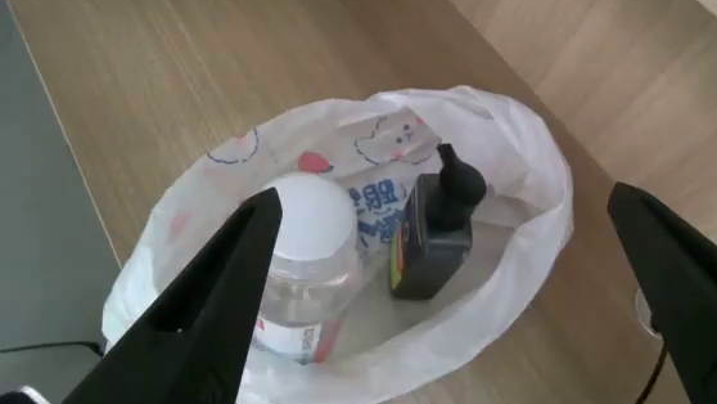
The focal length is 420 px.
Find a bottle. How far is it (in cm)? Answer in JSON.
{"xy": [432, 234], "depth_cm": 27.6}
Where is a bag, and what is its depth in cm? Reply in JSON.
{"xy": [357, 140], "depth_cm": 38.6}
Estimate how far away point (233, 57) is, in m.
0.434
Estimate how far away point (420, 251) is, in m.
0.279
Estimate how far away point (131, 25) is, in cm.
42.2
